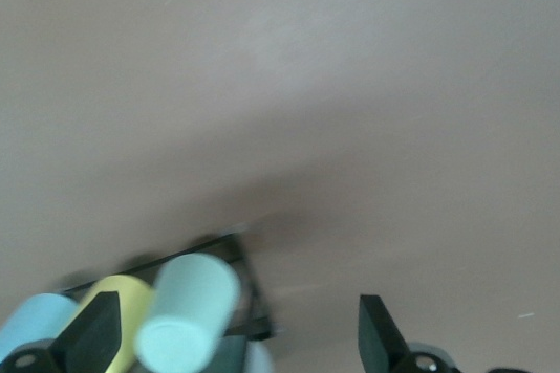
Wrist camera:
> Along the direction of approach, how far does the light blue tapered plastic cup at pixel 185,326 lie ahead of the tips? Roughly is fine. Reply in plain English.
Looking down the gripper's axis, the fingertips are behind the light blue tapered plastic cup at pixel 185,326 by 134 millimeters.
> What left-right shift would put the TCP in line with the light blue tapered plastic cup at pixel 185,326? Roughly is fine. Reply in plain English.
The lateral move that lines the hand up with the light blue tapered plastic cup at pixel 185,326 is 52 millimeters left.
